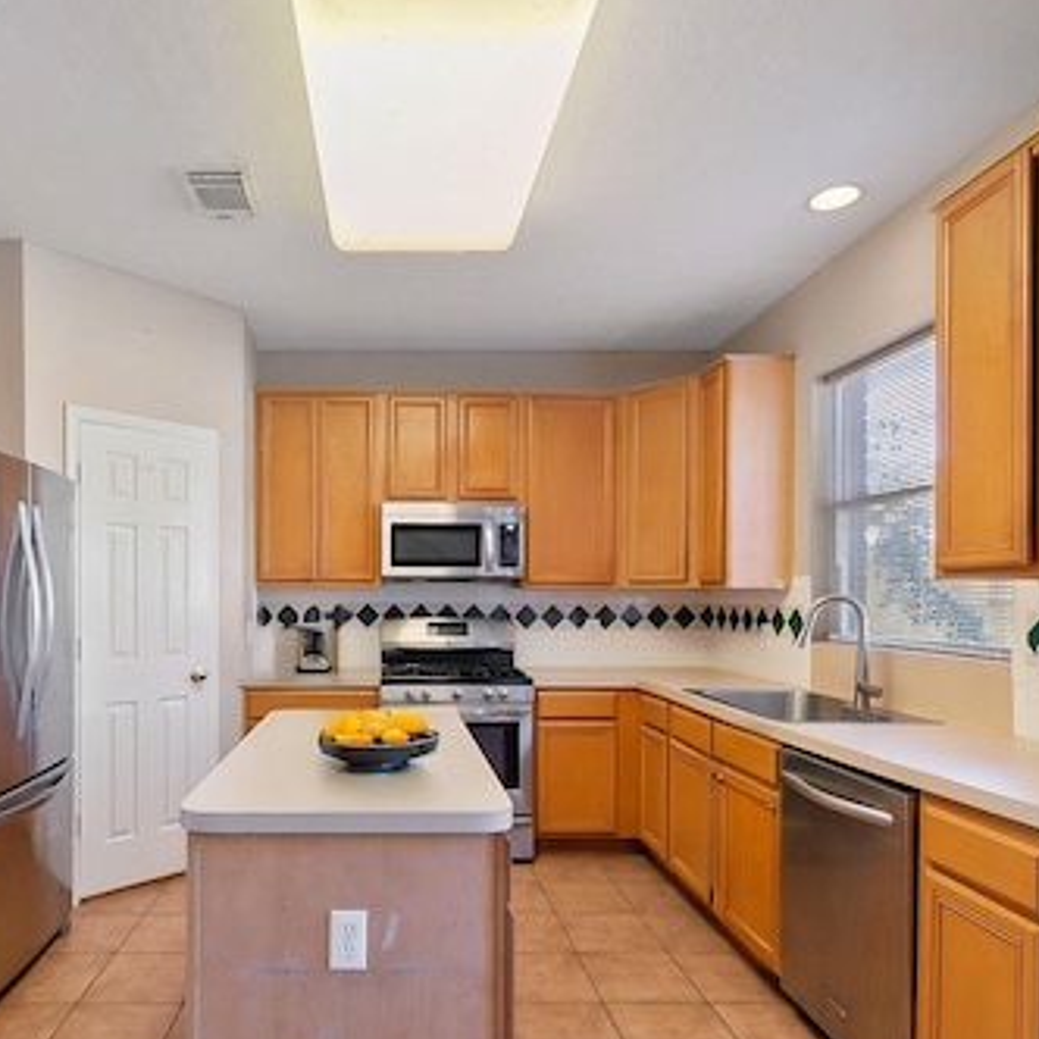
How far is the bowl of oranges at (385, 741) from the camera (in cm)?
191.0
